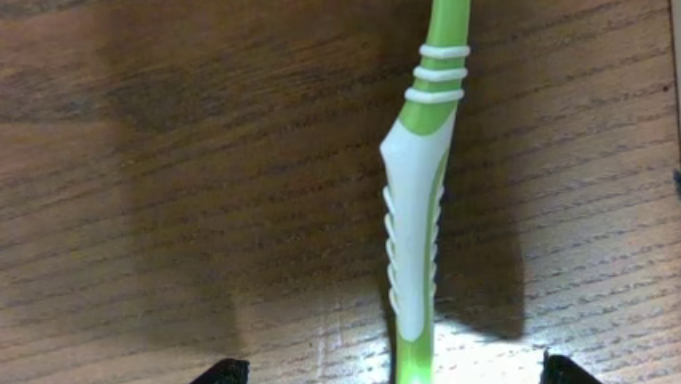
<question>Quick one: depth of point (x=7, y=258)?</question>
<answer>0.104 m</answer>
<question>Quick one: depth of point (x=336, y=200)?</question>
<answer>0.098 m</answer>
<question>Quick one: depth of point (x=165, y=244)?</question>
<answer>0.102 m</answer>
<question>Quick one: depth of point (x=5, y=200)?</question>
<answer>0.101 m</answer>
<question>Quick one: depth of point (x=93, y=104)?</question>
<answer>0.096 m</answer>
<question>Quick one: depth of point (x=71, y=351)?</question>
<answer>0.108 m</answer>
